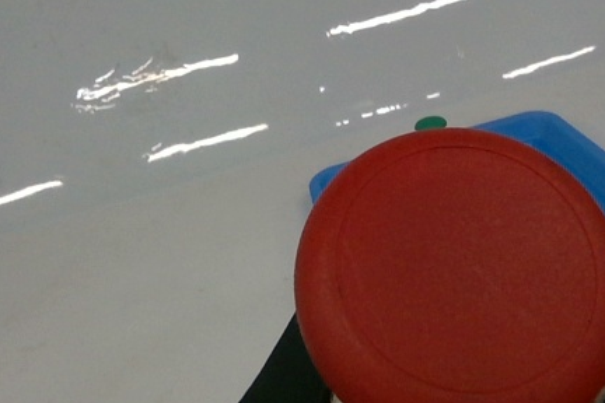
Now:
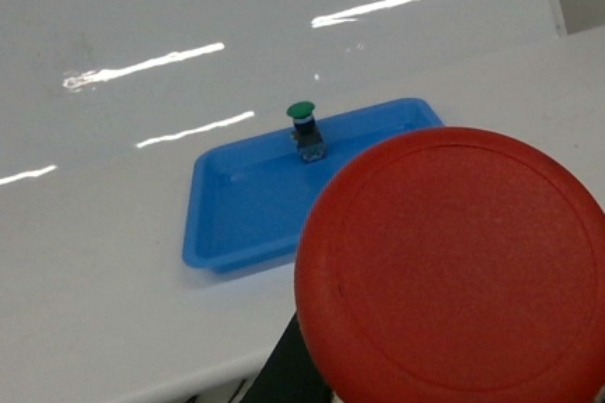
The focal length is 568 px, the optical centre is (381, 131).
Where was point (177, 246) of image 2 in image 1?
hidden
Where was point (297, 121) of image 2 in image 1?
hidden
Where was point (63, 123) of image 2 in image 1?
[143, 143]
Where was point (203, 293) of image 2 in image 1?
hidden
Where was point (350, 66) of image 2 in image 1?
[450, 76]
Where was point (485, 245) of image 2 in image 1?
on the gripper
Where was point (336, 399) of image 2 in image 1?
on the gripper
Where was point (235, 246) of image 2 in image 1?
hidden
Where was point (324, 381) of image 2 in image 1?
on the gripper
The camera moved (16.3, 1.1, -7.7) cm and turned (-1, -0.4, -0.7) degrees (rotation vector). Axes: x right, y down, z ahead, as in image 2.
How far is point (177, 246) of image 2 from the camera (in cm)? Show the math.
Same point in image 1: hidden, so can't triangulate
Depth ≈ 63.7 cm
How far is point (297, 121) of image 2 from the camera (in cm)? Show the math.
Same point in image 1: hidden, so can't triangulate
Depth ≈ 71.6 cm
